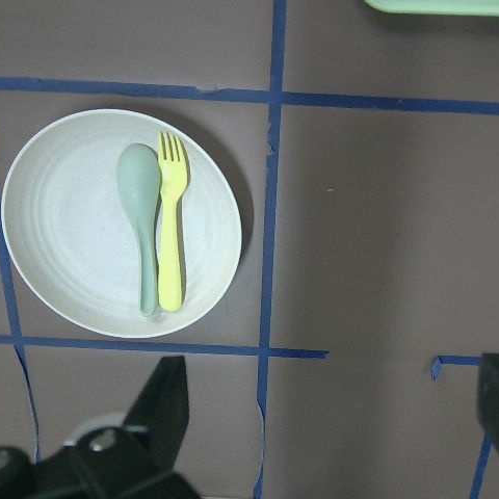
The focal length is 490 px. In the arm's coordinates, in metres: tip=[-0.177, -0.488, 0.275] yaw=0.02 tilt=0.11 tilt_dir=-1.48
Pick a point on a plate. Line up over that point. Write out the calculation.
Plate: pixel (71, 251)
Going straight down, the gripper lands at: (313, 193)
Gap right in the picture: about -0.216 m
Gap up in the picture: about -0.048 m
Picture right, in the arm's axes = (cos(yaw), sin(yaw)) = (cos(0.02), sin(0.02)) = (1.000, 0.020)
Picture up, in the arm's axes = (-sin(yaw), cos(yaw)) = (-0.020, 1.000)
Move = gap right * picture right + gap up * picture up = -0.216 * (1.000, 0.020) + (-0.048) * (-0.020, 1.000) = (-0.215, -0.052) m
Target = tip + move = (-0.177, -0.488) + (-0.215, -0.052) = (-0.392, -0.540) m
Length of the move = sqrt((-0.215)^2 + (-0.052)^2) = 0.221 m
Lined up to begin with (within 0.02 m)? 0.221 >= 0.02, so no
